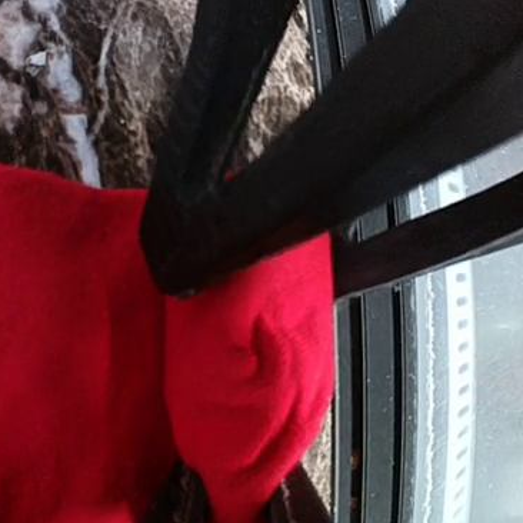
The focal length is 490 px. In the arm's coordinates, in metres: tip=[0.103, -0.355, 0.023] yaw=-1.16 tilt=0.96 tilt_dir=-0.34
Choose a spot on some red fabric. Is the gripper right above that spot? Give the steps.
Red fabric: pixel (29, 386)
Spot straight below the gripper: (197, 451)
Gap right in the picture ≈ -0.041 m
Gap up in the picture ≈ 0.019 m
Picture right, in the arm's axes = (cos(yaw), sin(yaw)) = (cos(-1.16), sin(-1.16)) = (0.399, -0.917)
Picture up, in the arm's axes = (-sin(yaw), cos(yaw)) = (0.917, 0.399)
Move = gap right × picture right + gap up × picture up = -0.041 × (0.399, -0.917) + 0.019 × (0.917, 0.399) = (0.001, 0.045) m
Goal = tip + move = (0.103, -0.355) + (0.001, 0.045) = (0.104, -0.310) m
Length of the move = √(0.001² + 0.045²) = 0.045 m
Lined up (within 0.02 m)? 0.045 ≥ 0.02, so no
